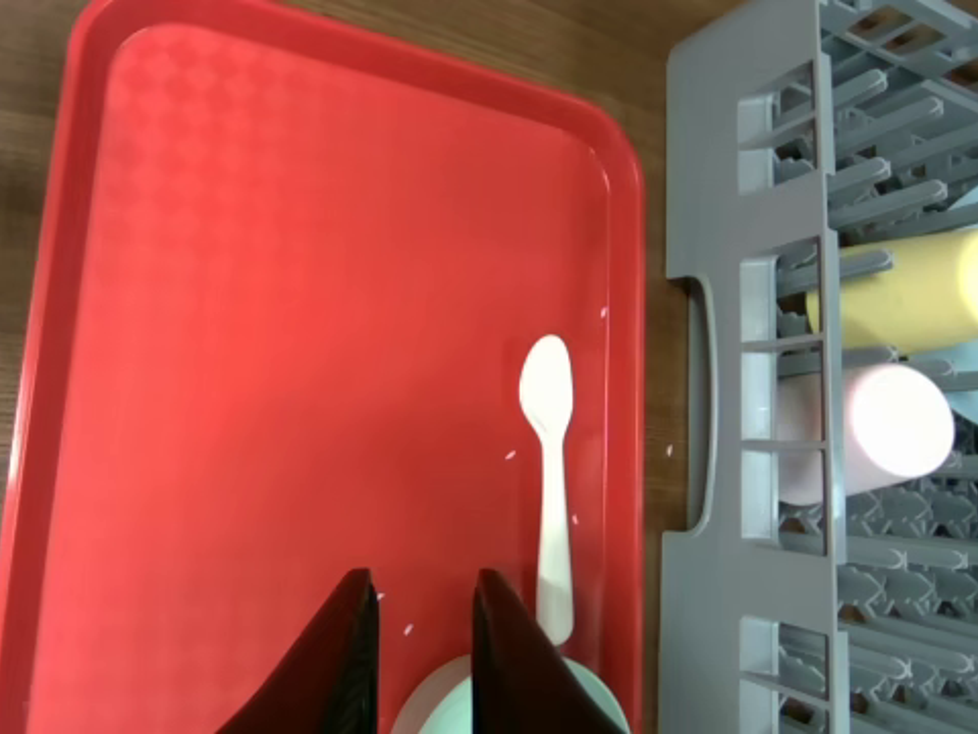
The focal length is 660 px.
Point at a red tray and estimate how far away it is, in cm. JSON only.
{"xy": [288, 306], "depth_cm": 31.0}
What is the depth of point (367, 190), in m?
0.333
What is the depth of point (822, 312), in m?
0.314
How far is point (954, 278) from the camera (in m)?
0.339
